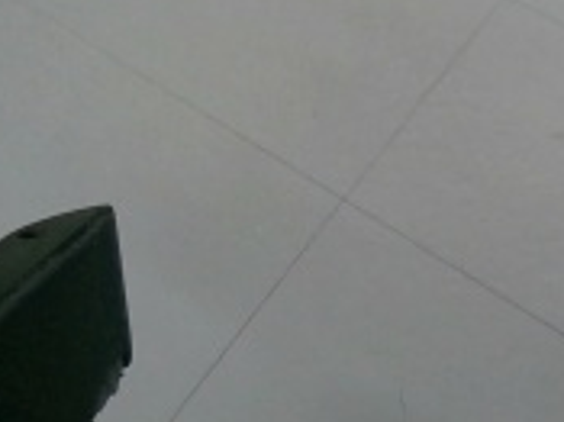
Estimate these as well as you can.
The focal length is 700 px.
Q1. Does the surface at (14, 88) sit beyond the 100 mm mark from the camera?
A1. Yes.

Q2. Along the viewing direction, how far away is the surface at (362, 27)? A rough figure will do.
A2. About 230 mm.

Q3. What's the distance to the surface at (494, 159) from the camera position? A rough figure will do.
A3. About 202 mm.

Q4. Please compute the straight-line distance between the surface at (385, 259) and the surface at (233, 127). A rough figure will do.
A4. About 64 mm.

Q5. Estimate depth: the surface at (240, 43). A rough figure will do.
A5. About 235 mm.

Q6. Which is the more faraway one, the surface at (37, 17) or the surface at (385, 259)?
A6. The surface at (37, 17).

